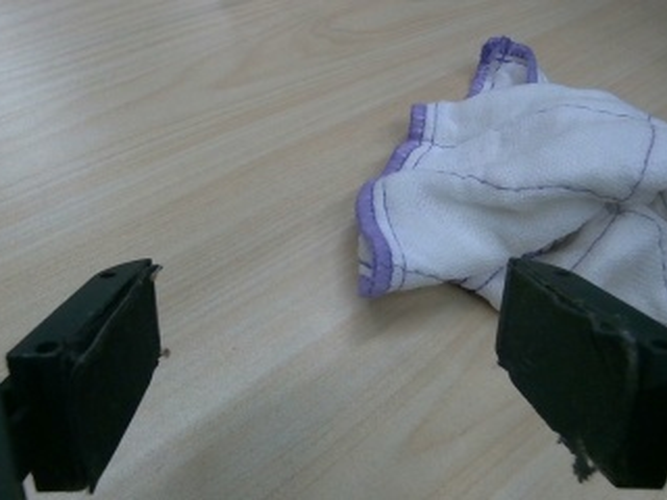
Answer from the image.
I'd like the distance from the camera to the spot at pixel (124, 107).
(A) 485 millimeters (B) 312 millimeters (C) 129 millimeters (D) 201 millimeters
D
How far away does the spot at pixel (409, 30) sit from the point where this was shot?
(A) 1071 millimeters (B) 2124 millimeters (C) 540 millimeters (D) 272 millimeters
D
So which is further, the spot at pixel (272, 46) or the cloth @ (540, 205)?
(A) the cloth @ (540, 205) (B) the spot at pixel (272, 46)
B
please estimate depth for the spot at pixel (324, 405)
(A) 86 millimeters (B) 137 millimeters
B
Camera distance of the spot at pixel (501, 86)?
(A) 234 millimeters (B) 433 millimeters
A
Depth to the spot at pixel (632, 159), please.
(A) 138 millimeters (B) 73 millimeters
A
